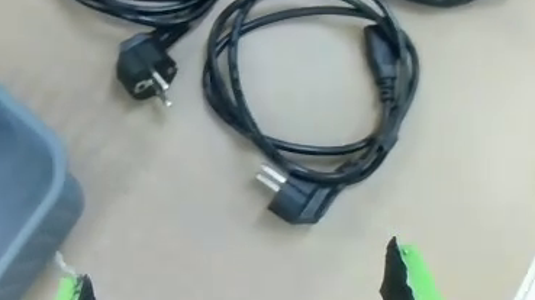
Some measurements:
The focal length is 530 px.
- the plug at (148, 70) real width: 4.1cm
- the plug at (148, 70) depth (from camera): 33.9cm
